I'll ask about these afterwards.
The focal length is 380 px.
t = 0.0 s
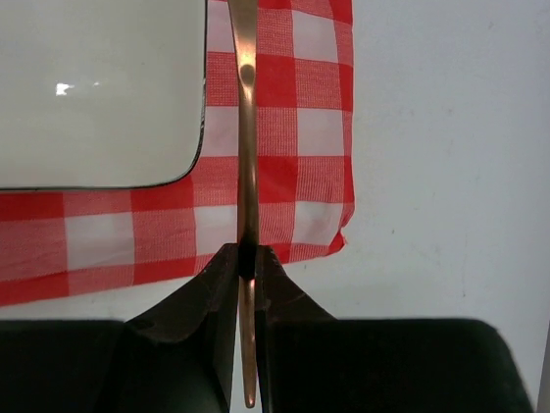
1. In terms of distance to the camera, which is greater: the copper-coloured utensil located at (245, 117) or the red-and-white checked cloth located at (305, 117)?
Seen from the camera, of the copper-coloured utensil located at (245, 117) and the red-and-white checked cloth located at (305, 117) the further one is the red-and-white checked cloth.
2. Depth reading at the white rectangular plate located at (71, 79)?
The estimated depth of the white rectangular plate located at (71, 79) from the camera is 17.0 cm.
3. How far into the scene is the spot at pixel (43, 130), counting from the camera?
The spot at pixel (43, 130) lies at roughly 16.2 cm from the camera.
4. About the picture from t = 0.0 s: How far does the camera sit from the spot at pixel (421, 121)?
From where the picture was taken, the spot at pixel (421, 121) is about 31.7 cm away.
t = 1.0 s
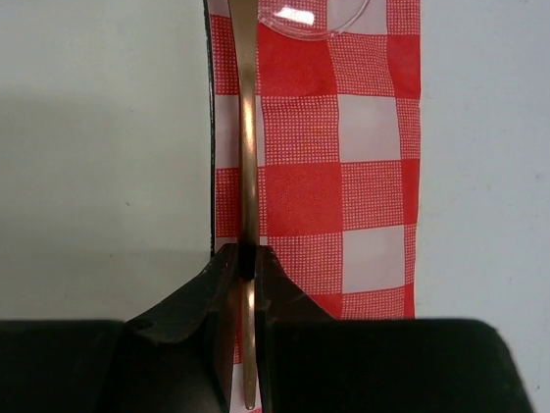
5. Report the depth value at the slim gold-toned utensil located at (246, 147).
The camera is separated from the slim gold-toned utensil located at (246, 147) by 14.1 cm.
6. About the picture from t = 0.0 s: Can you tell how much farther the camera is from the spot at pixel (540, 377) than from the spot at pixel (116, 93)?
The distance from the camera to the spot at pixel (540, 377) exceeds that to the spot at pixel (116, 93) by 30.5 cm.
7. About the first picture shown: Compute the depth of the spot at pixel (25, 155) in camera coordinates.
The camera is separated from the spot at pixel (25, 155) by 15.7 cm.
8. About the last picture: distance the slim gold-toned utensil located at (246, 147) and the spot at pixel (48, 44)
The actual distance between the slim gold-toned utensil located at (246, 147) and the spot at pixel (48, 44) is close to 6.9 cm.
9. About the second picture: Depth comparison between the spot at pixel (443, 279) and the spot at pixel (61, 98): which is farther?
When the spot at pixel (443, 279) and the spot at pixel (61, 98) are compared by camera distance, the farther is the spot at pixel (443, 279).
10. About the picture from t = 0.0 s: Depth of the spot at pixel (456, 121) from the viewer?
The depth at the spot at pixel (456, 121) is 33.9 cm.
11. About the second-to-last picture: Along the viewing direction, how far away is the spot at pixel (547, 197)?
The spot at pixel (547, 197) appears at a camera distance of 43.4 cm.
